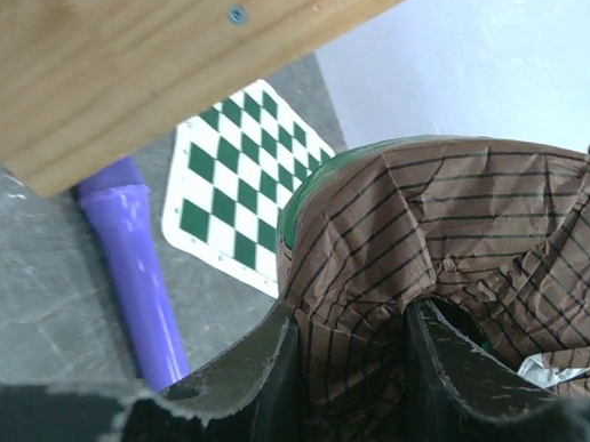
Question: I want to know how far point (156, 81) is from the camera. Reply in plain English.
Answer: 307 millimetres, roughly.

Question: If I'm looking through this camera, how far away is point (459, 259)? Reply in plain English.
Answer: It's about 113 millimetres away.

Question: Please determine how far apart point (559, 419) and point (444, 73) are. Reply in plain English.
Answer: Around 928 millimetres.

Question: Please tell me the depth of point (444, 73) as seen from the camera. Reply in plain English.
Answer: 876 millimetres, roughly.

Question: For this image, determine the depth of point (328, 316). Reply in plain English.
Answer: I'd say 111 millimetres.

